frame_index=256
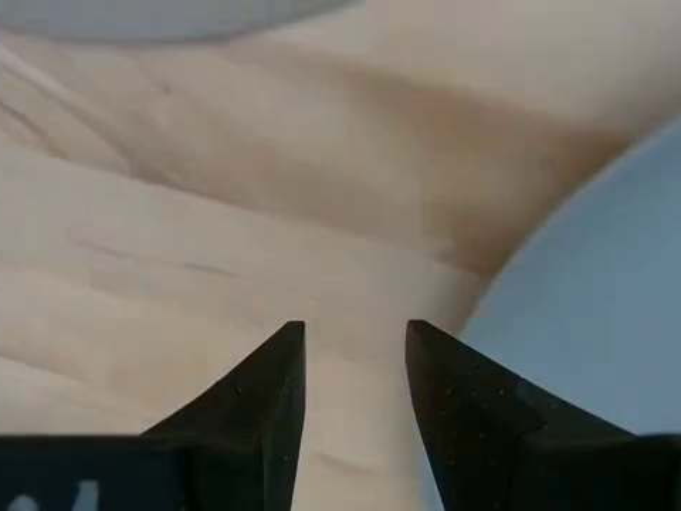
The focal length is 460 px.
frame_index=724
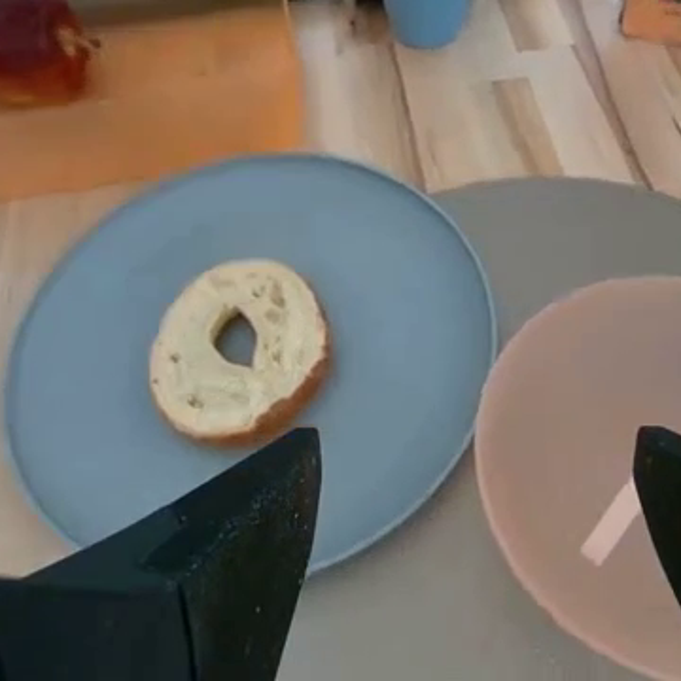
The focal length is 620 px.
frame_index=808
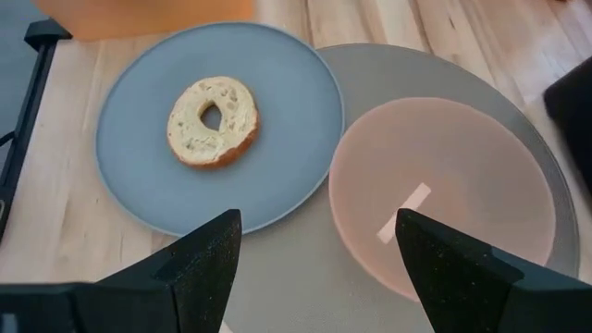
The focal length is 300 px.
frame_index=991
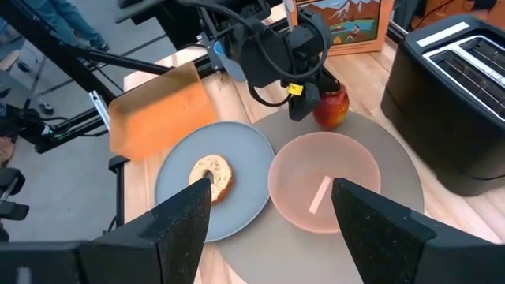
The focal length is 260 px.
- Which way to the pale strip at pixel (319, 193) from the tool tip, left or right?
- right
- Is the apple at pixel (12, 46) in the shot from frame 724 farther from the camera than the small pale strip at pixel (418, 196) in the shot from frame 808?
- yep
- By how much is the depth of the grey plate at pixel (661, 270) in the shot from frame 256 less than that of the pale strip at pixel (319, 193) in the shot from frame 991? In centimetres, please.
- 32.5 cm
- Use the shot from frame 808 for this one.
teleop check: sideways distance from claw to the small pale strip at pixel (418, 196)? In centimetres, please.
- 11.2 cm to the right
